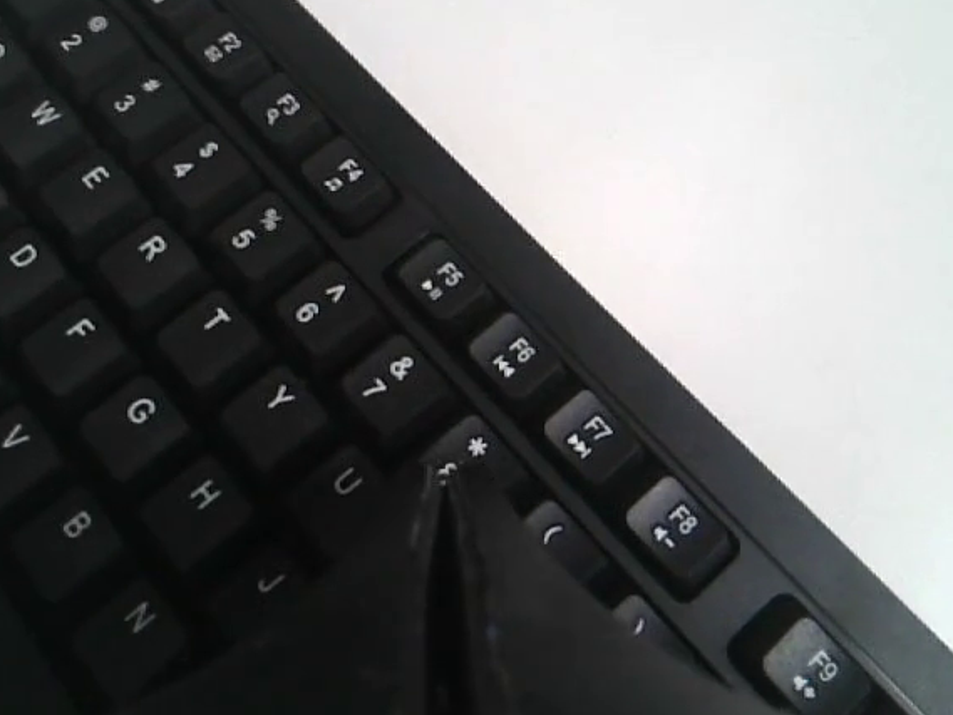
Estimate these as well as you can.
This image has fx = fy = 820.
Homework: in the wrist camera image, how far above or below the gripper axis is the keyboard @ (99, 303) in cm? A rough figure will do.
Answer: 3 cm up
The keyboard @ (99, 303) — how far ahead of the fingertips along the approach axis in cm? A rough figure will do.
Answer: 4 cm
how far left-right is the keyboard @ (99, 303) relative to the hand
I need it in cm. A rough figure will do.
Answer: 6 cm to the left
